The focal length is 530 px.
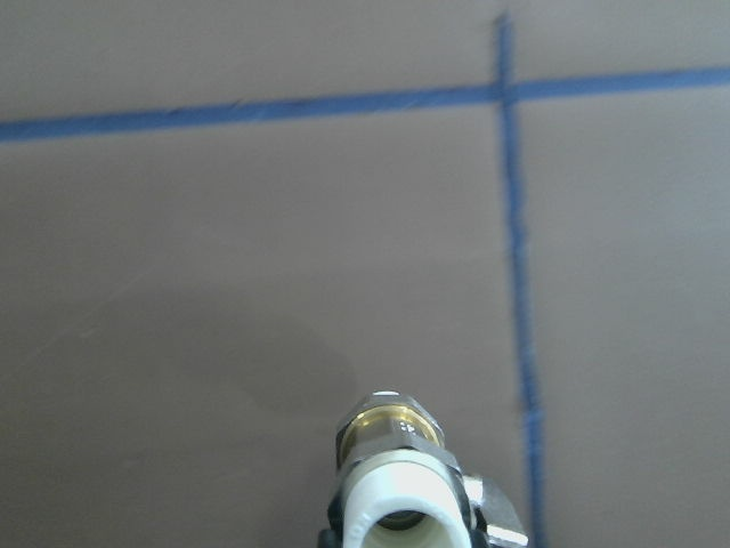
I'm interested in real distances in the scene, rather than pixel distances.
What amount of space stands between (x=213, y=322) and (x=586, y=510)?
214mm

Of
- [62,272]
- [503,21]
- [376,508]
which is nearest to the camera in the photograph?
[376,508]

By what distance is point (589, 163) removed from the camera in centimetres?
27.8

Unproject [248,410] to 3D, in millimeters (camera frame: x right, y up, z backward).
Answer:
(-57, -65, -259)

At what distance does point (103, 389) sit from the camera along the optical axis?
25.4cm

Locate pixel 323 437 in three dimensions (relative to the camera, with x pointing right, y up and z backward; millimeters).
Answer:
(-21, -79, -262)

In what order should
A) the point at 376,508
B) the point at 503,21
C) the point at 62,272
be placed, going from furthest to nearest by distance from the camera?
the point at 503,21 → the point at 62,272 → the point at 376,508

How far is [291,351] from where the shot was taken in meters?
0.262

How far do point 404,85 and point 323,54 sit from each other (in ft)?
0.142

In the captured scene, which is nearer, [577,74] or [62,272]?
[62,272]

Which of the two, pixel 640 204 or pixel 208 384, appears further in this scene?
pixel 640 204

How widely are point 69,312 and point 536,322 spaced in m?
0.231

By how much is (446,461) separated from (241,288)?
0.475 feet

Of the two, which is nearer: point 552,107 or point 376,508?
point 376,508

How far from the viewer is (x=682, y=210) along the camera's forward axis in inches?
11.14

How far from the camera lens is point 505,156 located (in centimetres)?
27.4

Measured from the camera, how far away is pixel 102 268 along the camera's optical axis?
0.255 metres

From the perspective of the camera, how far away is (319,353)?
10.36 inches

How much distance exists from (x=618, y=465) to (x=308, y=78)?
255 millimetres

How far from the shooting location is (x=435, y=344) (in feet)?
0.881

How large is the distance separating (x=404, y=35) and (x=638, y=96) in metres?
0.129

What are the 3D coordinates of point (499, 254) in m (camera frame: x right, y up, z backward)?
(0.069, 0.012, -0.273)

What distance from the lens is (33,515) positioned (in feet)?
0.819
